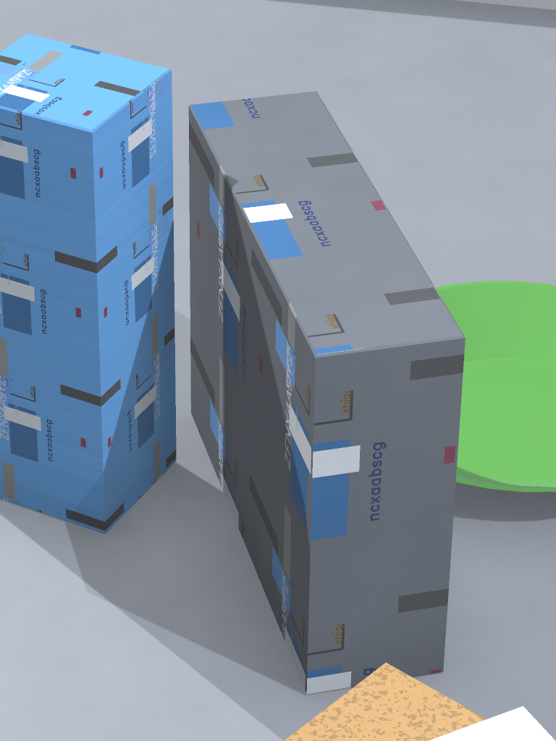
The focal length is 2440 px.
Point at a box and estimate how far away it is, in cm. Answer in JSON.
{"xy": [85, 281], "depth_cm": 101.7}
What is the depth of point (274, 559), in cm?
102.4
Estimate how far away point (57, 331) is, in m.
1.04
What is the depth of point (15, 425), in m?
1.08
